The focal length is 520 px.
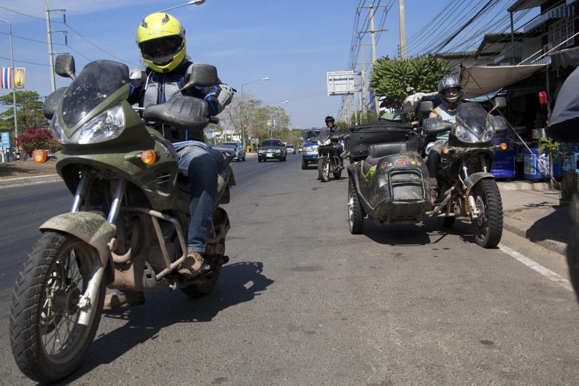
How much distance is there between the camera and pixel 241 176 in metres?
21.2

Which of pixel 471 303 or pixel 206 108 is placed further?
pixel 471 303

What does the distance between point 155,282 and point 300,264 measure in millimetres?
2574

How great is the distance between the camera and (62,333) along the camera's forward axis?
2.91m

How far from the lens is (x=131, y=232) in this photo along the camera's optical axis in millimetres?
3328

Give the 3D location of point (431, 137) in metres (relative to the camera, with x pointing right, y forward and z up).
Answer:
(2.03, 7.48, 0.80)

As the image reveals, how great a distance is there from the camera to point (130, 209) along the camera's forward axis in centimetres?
326

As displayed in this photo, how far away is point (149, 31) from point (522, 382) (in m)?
3.18

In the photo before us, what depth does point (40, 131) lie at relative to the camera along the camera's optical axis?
29375 mm

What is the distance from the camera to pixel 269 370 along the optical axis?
298cm

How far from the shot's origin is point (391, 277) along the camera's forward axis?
4941mm

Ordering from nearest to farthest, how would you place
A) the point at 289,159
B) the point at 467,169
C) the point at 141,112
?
the point at 141,112 → the point at 467,169 → the point at 289,159

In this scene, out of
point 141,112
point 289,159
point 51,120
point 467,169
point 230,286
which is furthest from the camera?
point 289,159

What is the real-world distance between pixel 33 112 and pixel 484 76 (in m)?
65.9

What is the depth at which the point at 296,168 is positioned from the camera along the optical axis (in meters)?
26.8

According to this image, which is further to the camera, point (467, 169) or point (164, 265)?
point (467, 169)

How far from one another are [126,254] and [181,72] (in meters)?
1.55

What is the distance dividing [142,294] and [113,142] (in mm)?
1180

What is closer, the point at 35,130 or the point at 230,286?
the point at 230,286

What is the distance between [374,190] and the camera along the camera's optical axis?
20.7 ft

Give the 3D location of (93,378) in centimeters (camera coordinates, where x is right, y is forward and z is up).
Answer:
(-109, 290, -103)

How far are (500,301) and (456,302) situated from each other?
0.34m

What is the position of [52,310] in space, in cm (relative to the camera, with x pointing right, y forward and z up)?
(-126, 279, -63)
